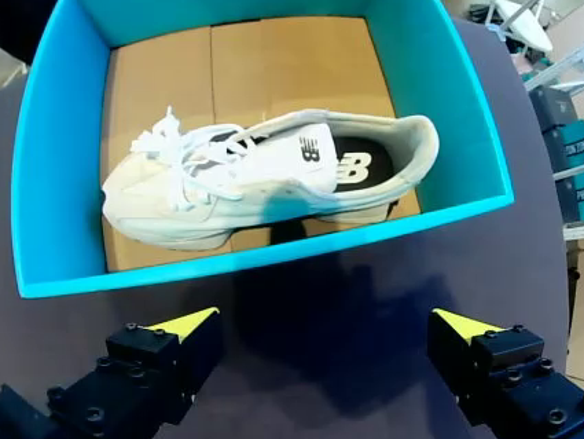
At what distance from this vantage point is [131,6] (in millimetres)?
223

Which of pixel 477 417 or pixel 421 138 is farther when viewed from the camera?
pixel 421 138

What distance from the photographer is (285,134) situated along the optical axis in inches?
7.87

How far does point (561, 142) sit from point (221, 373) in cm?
150.5

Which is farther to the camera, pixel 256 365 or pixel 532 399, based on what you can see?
pixel 256 365

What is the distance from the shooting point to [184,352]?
3.17 inches

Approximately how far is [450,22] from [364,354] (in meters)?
0.347

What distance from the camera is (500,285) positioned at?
1.030 feet

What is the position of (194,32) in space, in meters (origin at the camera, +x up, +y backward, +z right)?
(0.233, -0.298, -0.132)

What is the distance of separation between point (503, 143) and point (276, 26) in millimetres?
366

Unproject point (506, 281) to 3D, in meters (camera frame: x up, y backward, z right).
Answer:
(-0.091, -0.316, 0.294)

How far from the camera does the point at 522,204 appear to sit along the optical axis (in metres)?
0.331

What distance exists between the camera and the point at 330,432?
274 millimetres

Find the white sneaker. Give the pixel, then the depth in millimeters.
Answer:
[260, 175], 192 millimeters

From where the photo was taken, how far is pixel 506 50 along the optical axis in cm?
37.0

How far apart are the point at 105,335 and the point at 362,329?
11.48 inches

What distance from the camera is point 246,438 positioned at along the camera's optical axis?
0.264 m

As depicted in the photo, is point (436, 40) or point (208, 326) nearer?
point (208, 326)
